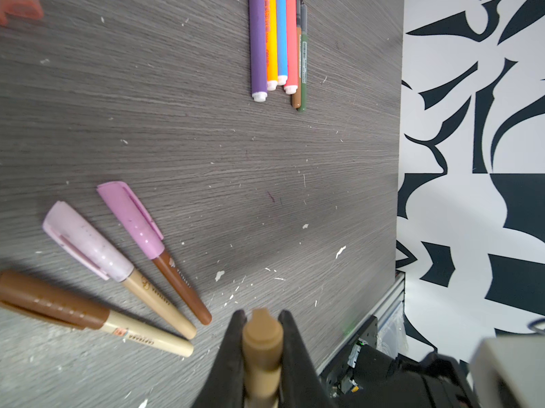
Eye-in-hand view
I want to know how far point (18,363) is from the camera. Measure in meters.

About 0.125 meters.

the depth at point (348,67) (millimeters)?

360 millimeters or so.

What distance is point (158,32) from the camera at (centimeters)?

It's roughly 15.8 centimeters from the lens.

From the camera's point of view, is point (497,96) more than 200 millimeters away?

Yes

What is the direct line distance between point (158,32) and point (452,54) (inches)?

I get 25.3 inches.

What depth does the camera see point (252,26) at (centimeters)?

I'd estimate 21.1 centimeters.

